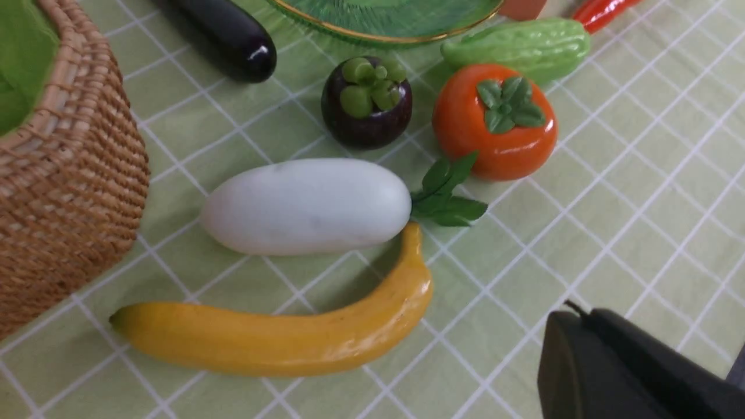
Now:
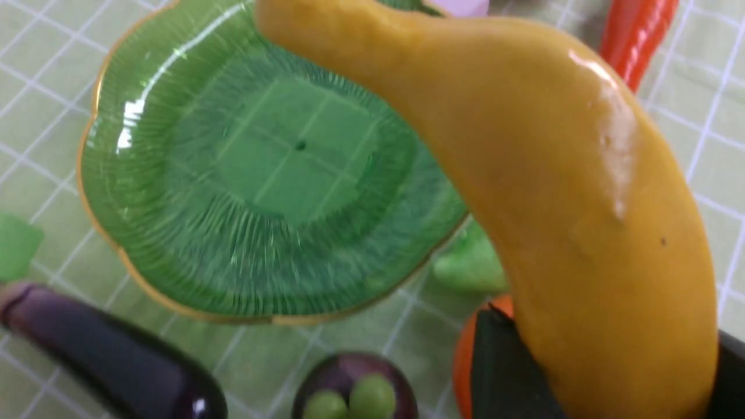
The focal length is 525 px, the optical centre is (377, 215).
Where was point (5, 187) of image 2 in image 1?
out of view
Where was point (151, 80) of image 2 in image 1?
out of view
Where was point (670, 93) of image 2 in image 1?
[633, 38]
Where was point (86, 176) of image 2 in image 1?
out of view
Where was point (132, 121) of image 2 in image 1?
out of view
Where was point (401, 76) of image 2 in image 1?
out of view
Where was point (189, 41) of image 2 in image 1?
out of view
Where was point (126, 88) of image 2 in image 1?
out of view
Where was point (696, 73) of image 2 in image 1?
[655, 33]
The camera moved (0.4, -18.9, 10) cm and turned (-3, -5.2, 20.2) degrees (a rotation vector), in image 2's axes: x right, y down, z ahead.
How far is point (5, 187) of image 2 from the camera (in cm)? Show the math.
In image 1: out of view, so can't triangulate
Depth ~ 36.0 cm
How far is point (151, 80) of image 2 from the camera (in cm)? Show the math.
In image 1: out of view, so can't triangulate
Depth ~ 35.6 cm
